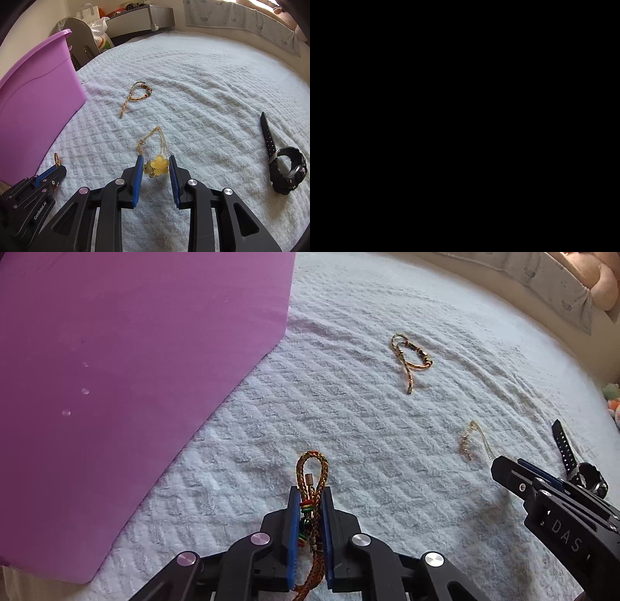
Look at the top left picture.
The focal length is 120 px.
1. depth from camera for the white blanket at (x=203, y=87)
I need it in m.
0.215 meters
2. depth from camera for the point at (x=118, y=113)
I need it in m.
0.202 meters
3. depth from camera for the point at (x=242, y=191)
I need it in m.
0.098 meters
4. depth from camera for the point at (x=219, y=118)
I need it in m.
0.163 meters
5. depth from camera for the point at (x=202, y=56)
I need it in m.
0.315 meters
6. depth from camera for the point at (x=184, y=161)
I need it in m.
0.135 meters
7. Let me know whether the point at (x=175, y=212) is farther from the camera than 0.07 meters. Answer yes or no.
yes
